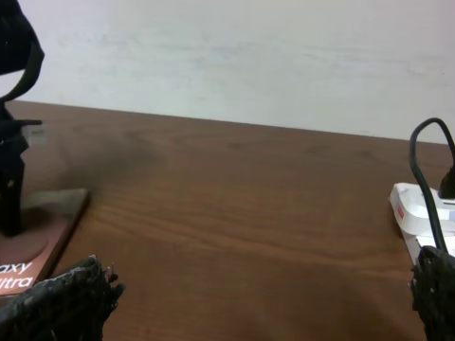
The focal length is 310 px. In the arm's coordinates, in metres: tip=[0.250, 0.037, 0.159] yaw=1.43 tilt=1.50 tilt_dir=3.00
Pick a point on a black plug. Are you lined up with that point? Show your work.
Black plug: at (451, 183)
Spot straight below the gripper: below the picture
Error right in the picture ≈ 0.216 m
Error up in the picture ≈ 0.217 m
Picture right, in the arm's axes = (cos(yaw), sin(yaw)) = (cos(1.43), sin(1.43)) = (0.140, 0.990)
Picture up, in the arm's axes = (-sin(yaw), cos(yaw)) = (-0.990, 0.140)
Move = error right · picture right + error up · picture up = 0.216 · (0.140, 0.990) + 0.217 · (-0.990, 0.140) = (-0.185, 0.244) m
New position = tip + move = (0.250, 0.037) + (-0.185, 0.244) = (0.065, 0.281) m
Distance to move = √((-0.185)² + 0.244²) = 0.306 m
Lined up (within 0.02 m)? 0.306 ≥ 0.02, so no
